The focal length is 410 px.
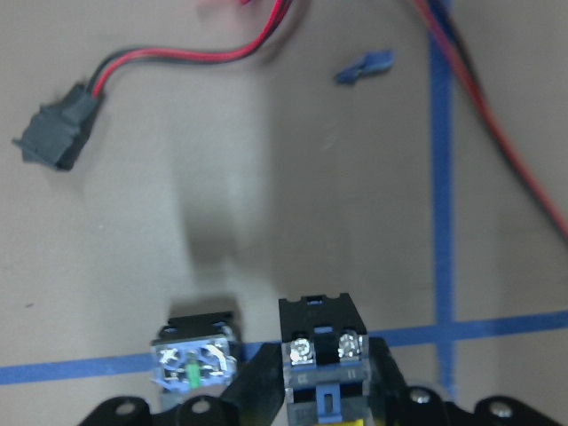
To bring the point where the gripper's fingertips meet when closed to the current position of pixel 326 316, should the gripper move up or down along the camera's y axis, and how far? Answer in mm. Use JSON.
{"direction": "up", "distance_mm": 21}

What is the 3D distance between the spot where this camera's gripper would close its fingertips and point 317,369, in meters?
0.032

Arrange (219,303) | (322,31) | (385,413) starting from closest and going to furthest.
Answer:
(385,413)
(322,31)
(219,303)

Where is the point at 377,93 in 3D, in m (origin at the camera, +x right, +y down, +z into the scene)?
(0.041, -0.054, 0.185)

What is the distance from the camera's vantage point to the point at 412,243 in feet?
0.649

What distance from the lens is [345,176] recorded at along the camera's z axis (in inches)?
7.53

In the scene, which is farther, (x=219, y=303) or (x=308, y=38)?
(x=219, y=303)

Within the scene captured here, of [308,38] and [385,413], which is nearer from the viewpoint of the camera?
[385,413]

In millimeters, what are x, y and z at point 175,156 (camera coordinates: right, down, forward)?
(-50, -26, 186)

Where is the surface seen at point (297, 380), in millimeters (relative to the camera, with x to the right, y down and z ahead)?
(4, 52, 128)

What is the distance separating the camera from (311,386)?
12.7cm

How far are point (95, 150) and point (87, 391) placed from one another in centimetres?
12.0

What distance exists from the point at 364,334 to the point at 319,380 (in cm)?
2.1

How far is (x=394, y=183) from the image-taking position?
192 mm

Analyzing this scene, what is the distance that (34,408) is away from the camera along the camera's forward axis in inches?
8.01

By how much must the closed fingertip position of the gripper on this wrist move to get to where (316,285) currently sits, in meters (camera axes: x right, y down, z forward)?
(0.002, -0.023, 0.039)

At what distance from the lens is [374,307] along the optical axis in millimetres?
202

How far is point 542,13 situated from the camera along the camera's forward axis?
180 millimetres

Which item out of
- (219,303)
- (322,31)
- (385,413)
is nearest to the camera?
(385,413)

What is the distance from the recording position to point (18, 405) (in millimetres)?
202

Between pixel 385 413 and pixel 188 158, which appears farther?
pixel 188 158

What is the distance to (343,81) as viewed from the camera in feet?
0.600

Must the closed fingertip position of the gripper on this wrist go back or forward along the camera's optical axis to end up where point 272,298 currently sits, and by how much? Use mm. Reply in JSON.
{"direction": "forward", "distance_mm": 41}

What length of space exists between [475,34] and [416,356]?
153mm

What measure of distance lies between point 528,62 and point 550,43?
13 mm

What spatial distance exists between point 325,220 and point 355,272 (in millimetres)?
29

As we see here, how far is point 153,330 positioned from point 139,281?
0.083 ft
